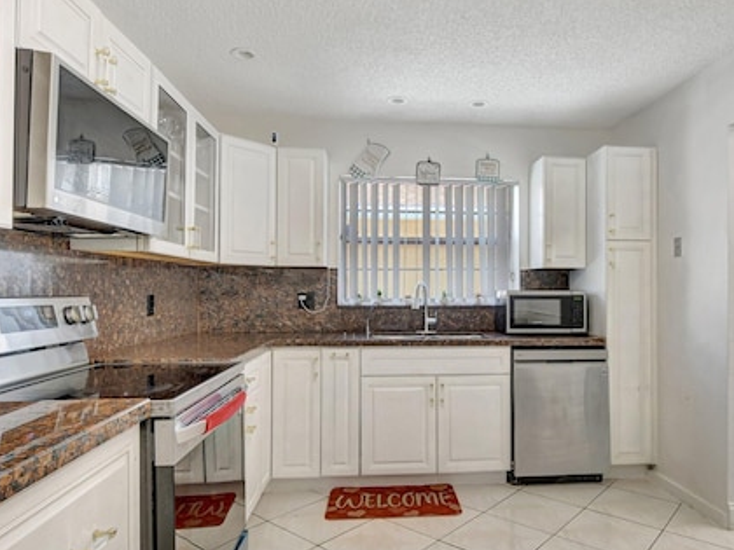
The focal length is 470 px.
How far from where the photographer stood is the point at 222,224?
3167 millimetres

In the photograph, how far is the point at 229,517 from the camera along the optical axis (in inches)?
69.2

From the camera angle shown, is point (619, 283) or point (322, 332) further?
point (322, 332)

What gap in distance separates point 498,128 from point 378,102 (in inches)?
40.0

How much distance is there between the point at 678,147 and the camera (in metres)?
2.76

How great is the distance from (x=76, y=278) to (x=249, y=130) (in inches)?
73.6

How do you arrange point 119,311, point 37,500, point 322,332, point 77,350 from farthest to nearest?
point 322,332 → point 119,311 → point 77,350 → point 37,500

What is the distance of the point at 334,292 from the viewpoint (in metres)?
3.64

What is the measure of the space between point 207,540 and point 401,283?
2392 mm

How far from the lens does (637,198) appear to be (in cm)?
298

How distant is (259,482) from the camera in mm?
2702

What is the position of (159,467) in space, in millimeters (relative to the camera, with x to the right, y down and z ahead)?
(-525, 502, 1295)

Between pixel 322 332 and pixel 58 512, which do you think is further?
pixel 322 332

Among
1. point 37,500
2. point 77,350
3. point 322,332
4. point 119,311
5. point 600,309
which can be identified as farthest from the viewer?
point 322,332

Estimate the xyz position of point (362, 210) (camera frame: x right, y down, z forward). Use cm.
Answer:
(-1, -49, 369)

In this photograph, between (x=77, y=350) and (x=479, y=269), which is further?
(x=479, y=269)

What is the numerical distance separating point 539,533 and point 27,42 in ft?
9.20

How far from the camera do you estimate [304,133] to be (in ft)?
12.1

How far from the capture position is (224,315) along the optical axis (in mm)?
3623

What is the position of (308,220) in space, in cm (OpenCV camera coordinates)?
(-37, -36, 335)

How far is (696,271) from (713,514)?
1.35m

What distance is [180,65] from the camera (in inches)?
115

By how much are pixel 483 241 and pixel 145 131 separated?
2445mm
